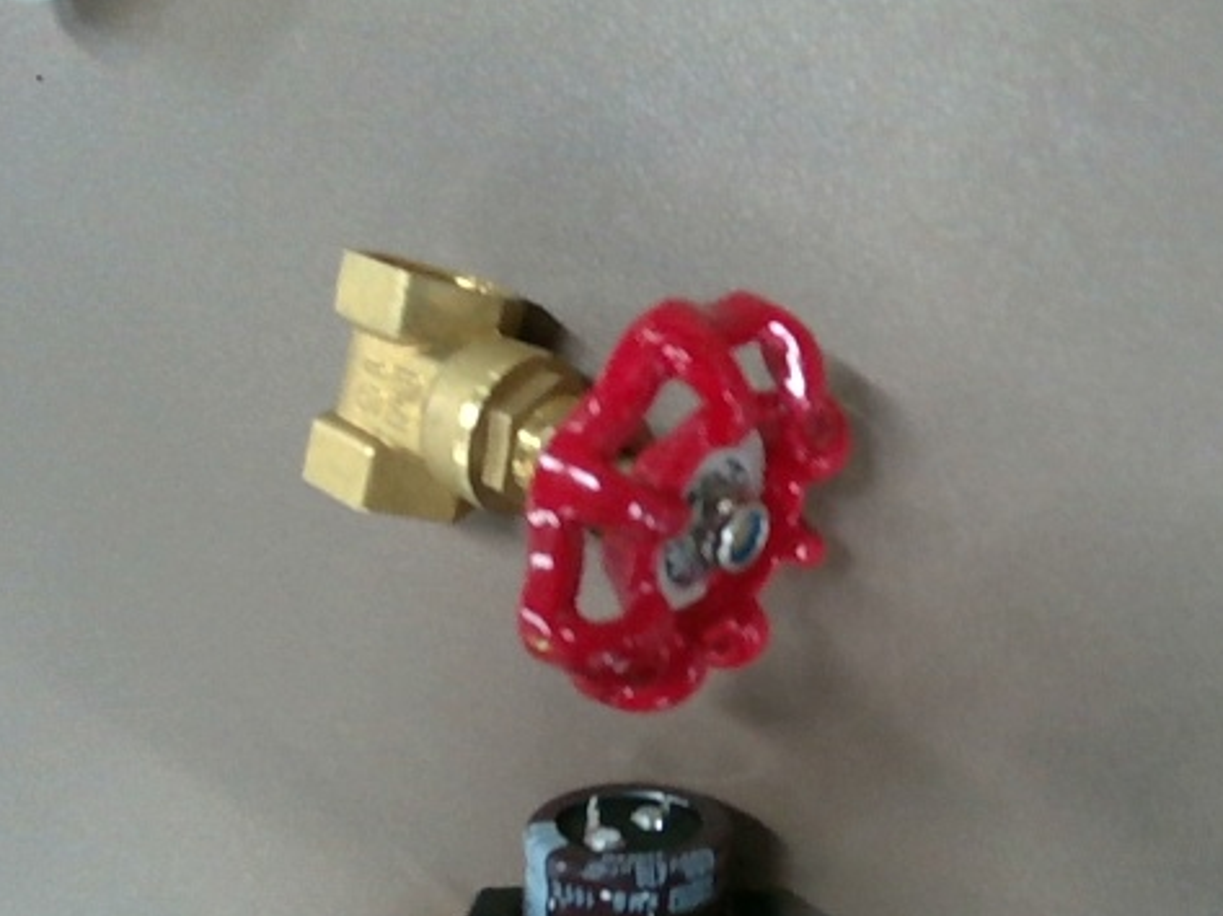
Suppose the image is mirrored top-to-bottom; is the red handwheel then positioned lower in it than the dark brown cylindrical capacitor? yes
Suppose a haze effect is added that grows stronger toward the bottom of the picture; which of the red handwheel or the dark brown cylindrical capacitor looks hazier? the dark brown cylindrical capacitor
